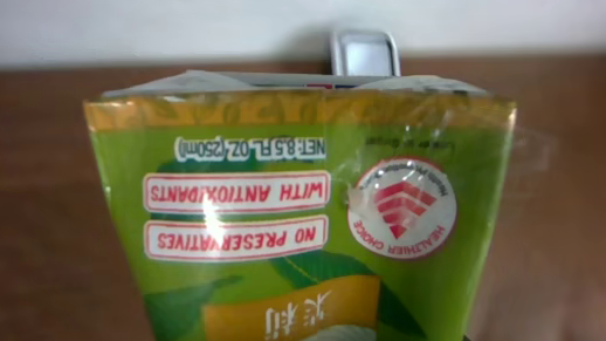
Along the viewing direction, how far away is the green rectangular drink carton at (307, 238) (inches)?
2.4 in
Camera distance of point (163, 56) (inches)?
19.3 in
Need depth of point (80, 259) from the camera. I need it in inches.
15.6 in
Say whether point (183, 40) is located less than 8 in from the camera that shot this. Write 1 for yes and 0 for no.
0
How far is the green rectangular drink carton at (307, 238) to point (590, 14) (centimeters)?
76.3 cm
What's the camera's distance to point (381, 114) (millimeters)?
60 mm
